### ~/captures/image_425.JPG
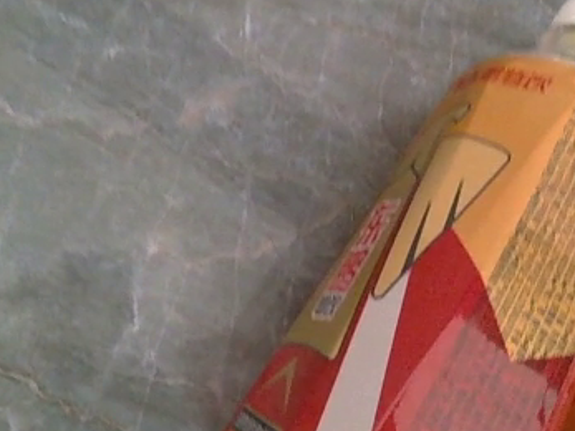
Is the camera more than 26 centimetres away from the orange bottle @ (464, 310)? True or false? false
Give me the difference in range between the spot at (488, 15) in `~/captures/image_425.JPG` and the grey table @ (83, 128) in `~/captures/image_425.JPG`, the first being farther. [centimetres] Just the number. 5
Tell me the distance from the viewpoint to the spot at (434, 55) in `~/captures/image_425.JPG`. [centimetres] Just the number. 22
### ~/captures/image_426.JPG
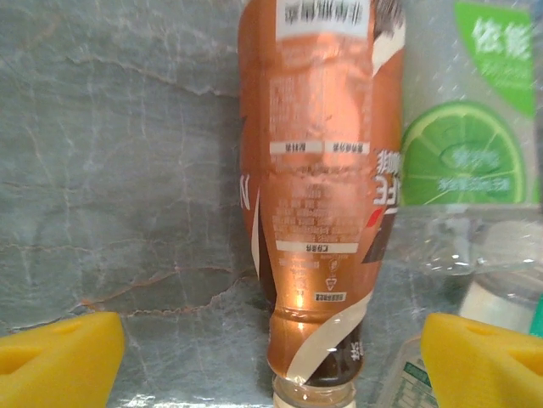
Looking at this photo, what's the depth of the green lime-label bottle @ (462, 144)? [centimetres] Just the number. 11
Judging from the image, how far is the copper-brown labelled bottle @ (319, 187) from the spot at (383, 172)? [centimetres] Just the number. 2
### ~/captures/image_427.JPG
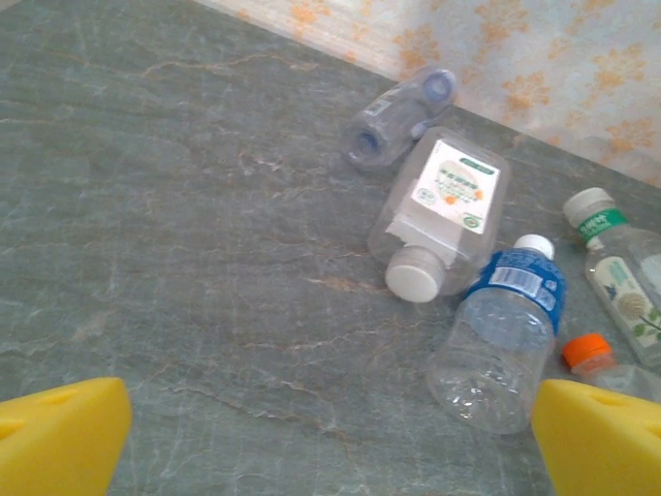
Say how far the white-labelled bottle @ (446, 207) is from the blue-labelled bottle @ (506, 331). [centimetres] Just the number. 10
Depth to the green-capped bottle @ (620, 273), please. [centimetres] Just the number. 34
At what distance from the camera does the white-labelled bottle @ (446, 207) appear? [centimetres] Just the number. 31
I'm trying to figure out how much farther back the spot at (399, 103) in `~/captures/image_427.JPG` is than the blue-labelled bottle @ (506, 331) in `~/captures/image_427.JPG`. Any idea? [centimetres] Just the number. 12
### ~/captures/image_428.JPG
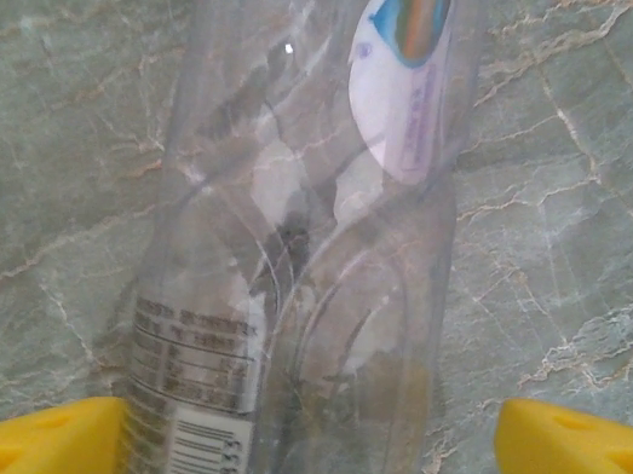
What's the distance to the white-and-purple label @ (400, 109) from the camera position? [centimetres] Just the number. 12
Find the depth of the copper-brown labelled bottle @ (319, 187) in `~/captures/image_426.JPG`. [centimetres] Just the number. 10
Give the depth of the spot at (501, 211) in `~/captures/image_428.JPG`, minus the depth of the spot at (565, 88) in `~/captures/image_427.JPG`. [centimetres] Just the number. -34
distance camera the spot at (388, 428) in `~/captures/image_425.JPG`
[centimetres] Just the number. 14
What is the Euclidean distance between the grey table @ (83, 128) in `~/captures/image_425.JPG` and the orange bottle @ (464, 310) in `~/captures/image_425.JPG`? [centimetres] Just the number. 12
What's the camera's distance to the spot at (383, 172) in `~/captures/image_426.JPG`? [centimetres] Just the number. 10
